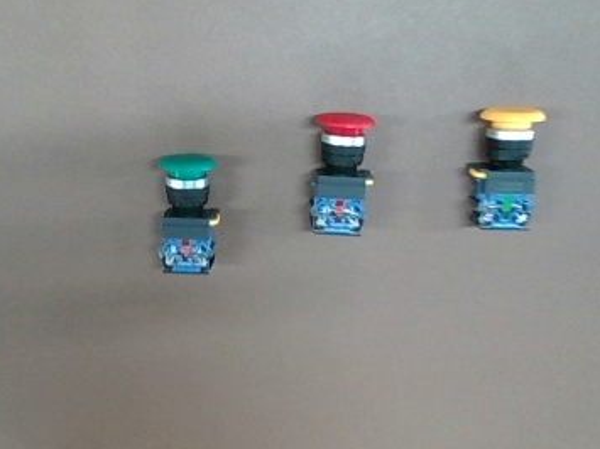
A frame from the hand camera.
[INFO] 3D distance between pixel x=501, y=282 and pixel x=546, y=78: 14 centimetres.
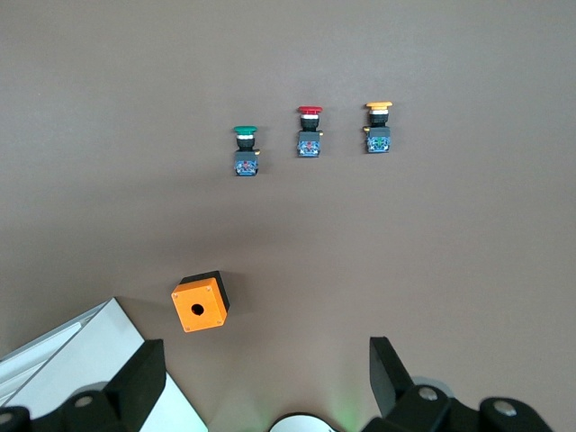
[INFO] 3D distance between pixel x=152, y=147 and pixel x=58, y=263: 29 centimetres.
